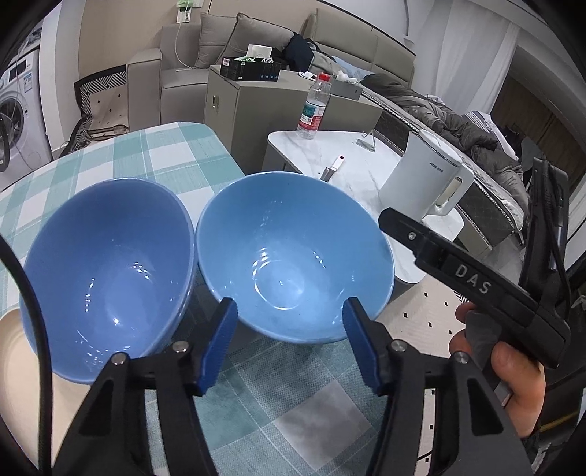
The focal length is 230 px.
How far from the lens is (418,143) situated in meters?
0.42

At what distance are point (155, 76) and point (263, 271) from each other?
1178 millimetres

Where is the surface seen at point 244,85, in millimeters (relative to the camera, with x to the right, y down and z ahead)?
(-141, -481, 551)

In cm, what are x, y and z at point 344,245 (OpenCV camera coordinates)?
(5.6, 0.2, 23.2)

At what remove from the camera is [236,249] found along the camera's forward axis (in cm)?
21.0

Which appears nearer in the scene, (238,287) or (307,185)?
(238,287)

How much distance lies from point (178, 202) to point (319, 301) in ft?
0.52

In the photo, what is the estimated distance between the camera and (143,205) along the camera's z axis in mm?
164

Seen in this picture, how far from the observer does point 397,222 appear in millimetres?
144

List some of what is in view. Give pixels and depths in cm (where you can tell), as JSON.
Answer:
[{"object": "cream plate", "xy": [15, 366]}, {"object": "checked tablecloth", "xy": [176, 154], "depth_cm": 34.0}]

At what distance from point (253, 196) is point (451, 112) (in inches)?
71.99

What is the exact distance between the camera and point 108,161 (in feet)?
0.95

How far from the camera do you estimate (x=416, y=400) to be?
46 millimetres

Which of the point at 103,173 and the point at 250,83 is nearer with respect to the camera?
the point at 103,173

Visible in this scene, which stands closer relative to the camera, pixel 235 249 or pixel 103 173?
pixel 235 249

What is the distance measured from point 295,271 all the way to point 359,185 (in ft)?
1.43

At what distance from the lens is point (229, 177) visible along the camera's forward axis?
1.090 feet

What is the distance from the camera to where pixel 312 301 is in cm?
22.0
